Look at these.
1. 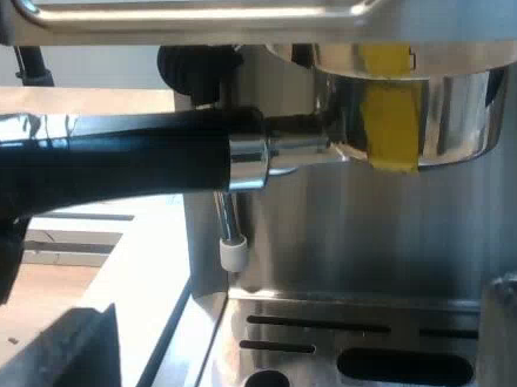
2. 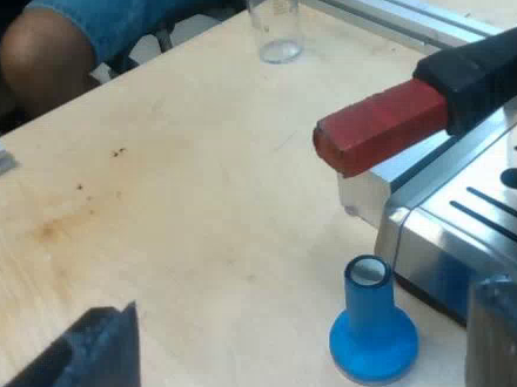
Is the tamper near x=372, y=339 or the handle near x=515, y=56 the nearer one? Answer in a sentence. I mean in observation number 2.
Measured from the camera, the closer of the tamper near x=372, y=339 and the handle near x=515, y=56 is the handle.

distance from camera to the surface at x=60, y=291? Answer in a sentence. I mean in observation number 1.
The surface at x=60, y=291 has a depth from the camera of 46.2 cm.

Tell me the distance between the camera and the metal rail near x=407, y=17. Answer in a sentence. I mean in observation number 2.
Relative to the camera, the metal rail near x=407, y=17 sits at a depth of 62.9 cm.

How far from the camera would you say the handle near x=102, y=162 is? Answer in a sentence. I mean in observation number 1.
The estimated depth of the handle near x=102, y=162 from the camera is 20.9 cm.

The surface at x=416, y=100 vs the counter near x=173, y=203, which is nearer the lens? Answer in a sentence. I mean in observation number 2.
Between the surface at x=416, y=100 and the counter near x=173, y=203, the one more in the foreground is the surface at x=416, y=100.

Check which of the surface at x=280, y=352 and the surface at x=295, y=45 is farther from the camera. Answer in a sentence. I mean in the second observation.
Of the pair the surface at x=280, y=352 and the surface at x=295, y=45, the one farther out is the surface at x=295, y=45.

